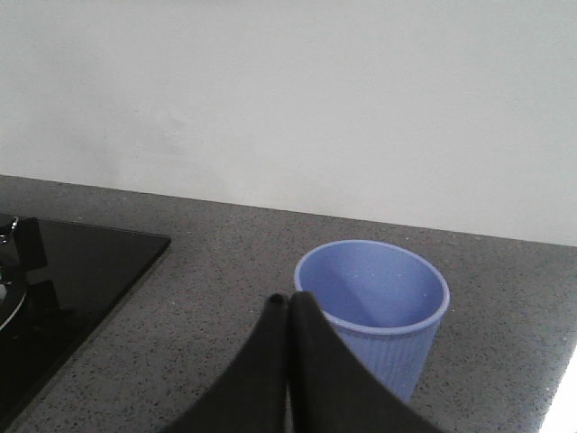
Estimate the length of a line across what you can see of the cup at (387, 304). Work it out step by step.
Physical span ≈ 8.2 cm
Opposite edges: (327, 244), (430, 346)
Span in the image = √((430 - 327)² + (346 - 244)²) = 145 px
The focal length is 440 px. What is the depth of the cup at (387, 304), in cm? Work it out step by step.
Depth = focal length × physical span / span in the image = 440 × 8.2 / 145 = 24.9 cm
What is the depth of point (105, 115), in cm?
53.6
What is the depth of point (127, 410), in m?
0.290
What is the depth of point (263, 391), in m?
0.071
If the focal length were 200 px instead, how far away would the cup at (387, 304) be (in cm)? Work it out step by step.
Depth = focal length × physical span / span in the image = 200 × 8.2 / 145 = 11.3 cm
